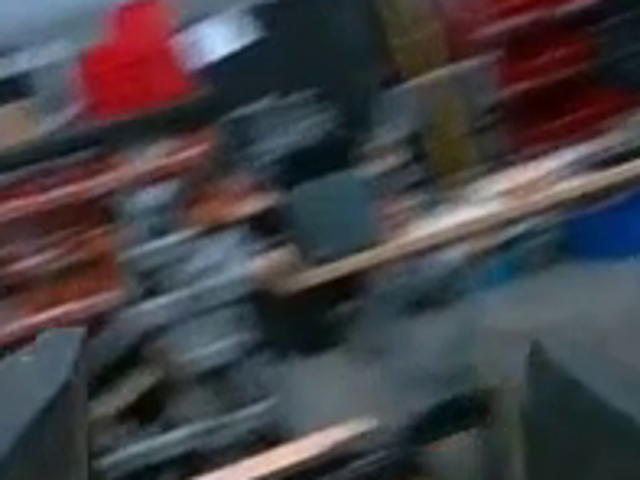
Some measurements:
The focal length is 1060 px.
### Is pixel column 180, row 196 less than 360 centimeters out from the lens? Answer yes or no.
yes

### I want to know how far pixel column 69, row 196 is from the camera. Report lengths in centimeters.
236.1

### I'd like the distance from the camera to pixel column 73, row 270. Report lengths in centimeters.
238.2

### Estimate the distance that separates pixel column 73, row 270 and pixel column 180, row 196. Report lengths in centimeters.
30.3

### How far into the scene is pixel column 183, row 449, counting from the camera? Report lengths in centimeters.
242.1

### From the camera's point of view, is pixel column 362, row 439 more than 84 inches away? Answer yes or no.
no

